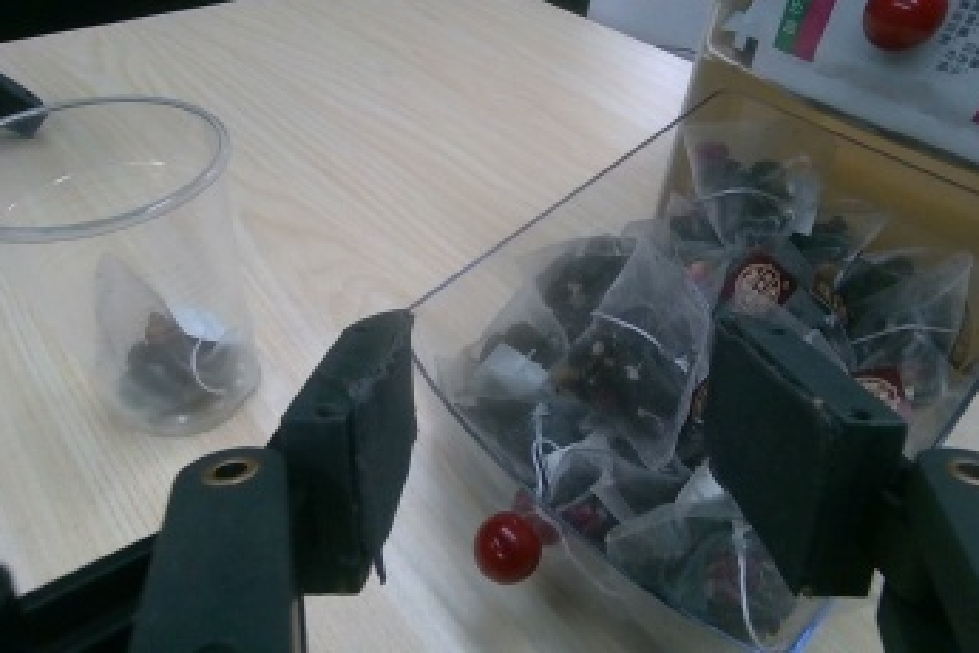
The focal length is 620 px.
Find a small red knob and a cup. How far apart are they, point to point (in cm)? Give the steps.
Small red knob: at (506, 549), depth ~ 15.4 cm
Cup: at (80, 239), depth ~ 14.2 cm
Offset across the image ~ 12.4 cm
Depth offset = 15.4 - 14.2 = 1.2 cm
Distance = sqrt(offset across the image**2 + depth offset**2) = sqrt(12.4**2 + 1.2**2) = 12.5 cm
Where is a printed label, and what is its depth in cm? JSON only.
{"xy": [940, 44], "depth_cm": 14.9}
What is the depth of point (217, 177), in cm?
16.1
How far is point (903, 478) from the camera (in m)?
0.07
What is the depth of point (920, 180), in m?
0.18
